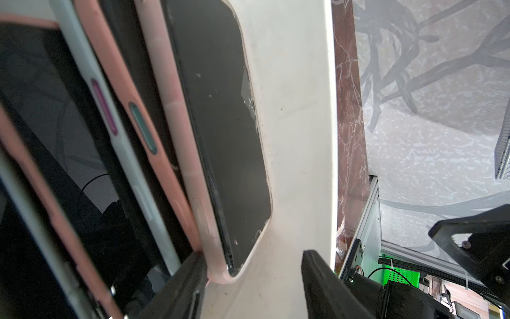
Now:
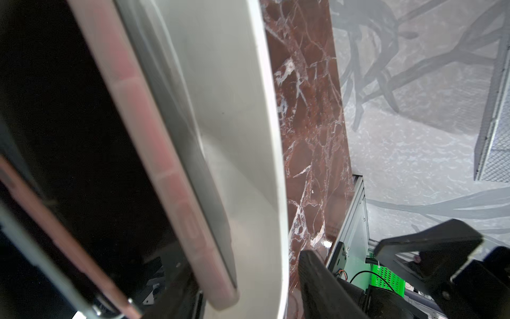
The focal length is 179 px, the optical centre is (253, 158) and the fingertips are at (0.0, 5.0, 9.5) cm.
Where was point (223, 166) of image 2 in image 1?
[274, 158]
